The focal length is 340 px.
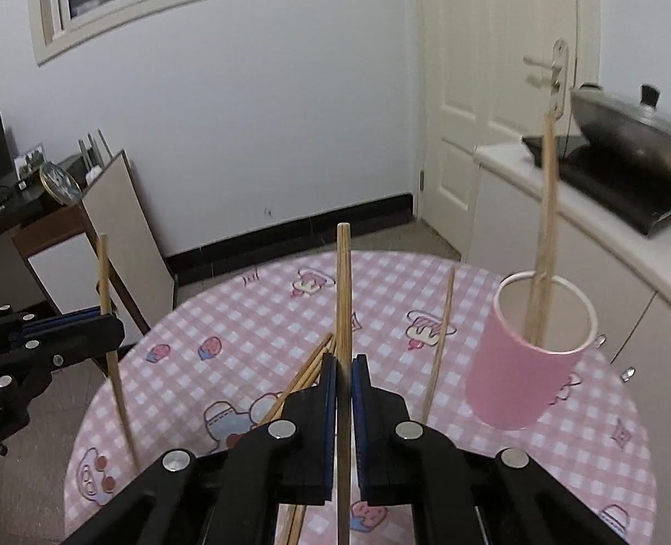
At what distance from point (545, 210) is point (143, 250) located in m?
1.404

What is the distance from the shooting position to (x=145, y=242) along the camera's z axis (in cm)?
128.6

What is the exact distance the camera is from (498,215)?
54.3cm

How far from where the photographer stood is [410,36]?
1301 millimetres

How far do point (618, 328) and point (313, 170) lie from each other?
4.835ft

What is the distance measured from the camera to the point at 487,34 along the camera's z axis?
0.899m

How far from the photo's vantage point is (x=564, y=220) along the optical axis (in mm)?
402

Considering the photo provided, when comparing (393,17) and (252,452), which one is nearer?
(252,452)

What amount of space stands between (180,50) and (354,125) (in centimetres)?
88.4

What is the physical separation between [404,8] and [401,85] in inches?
15.95

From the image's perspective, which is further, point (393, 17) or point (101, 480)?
point (393, 17)

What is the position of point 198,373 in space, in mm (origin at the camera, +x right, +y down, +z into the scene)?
(-140, 102, 317)

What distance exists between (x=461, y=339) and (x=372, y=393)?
255 millimetres

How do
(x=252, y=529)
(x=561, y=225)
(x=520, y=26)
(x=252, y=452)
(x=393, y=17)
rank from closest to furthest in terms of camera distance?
1. (x=252, y=529)
2. (x=252, y=452)
3. (x=561, y=225)
4. (x=520, y=26)
5. (x=393, y=17)

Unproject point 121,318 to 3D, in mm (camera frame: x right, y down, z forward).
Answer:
(-737, 155, 1003)

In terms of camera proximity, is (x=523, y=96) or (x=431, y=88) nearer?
(x=523, y=96)

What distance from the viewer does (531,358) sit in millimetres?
182

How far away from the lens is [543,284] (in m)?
0.220

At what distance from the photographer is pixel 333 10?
116.9cm

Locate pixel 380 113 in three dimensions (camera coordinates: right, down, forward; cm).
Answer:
(21.4, -77.3, 152.6)

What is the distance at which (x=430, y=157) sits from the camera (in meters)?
1.565

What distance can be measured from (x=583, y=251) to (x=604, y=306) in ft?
0.272

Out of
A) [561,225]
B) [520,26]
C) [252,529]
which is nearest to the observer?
[252,529]
